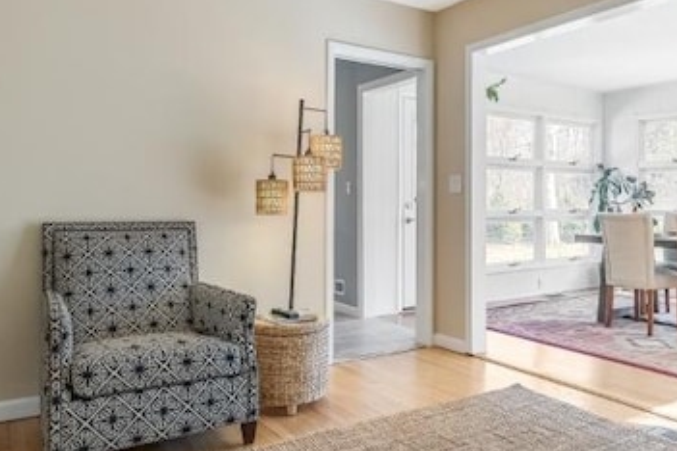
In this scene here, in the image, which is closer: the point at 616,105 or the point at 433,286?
the point at 433,286

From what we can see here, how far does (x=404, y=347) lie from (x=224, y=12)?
2.43 metres

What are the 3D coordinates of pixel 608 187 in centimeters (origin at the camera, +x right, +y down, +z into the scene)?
(309, -43, 654)

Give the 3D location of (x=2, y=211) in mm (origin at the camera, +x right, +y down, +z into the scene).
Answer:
(-1498, -71, 2844)

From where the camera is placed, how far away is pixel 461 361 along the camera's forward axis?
377cm

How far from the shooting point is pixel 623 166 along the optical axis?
6.64m

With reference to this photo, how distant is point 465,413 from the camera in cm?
279

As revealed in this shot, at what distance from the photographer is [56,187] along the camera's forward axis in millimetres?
2956

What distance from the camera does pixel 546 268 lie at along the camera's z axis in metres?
6.35

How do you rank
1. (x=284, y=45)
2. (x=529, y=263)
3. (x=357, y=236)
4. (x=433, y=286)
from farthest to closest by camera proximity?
1. (x=529, y=263)
2. (x=357, y=236)
3. (x=433, y=286)
4. (x=284, y=45)

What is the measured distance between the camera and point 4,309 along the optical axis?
289 centimetres

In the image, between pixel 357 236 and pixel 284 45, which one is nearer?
pixel 284 45

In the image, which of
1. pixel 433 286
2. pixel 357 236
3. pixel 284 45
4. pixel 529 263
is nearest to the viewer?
pixel 284 45

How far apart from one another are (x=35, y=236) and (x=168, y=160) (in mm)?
708

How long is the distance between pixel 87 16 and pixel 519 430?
110 inches

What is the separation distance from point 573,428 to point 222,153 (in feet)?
7.39

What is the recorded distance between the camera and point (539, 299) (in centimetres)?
611

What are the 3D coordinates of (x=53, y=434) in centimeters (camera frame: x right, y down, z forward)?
(-96, 71, 216)

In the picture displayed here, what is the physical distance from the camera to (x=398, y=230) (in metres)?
5.26

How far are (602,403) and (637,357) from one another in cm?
104

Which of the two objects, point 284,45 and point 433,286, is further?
point 433,286

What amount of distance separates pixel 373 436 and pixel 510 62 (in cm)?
421

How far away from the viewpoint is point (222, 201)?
133 inches
